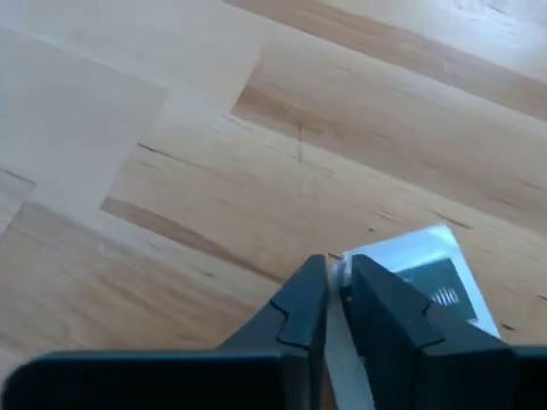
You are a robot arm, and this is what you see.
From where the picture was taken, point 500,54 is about 142mm away.
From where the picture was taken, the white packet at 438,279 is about 104mm away.
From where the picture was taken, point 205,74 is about 138mm away.
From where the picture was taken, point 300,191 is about 124mm away.
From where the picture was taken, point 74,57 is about 139mm away.
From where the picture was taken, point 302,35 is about 144mm away.
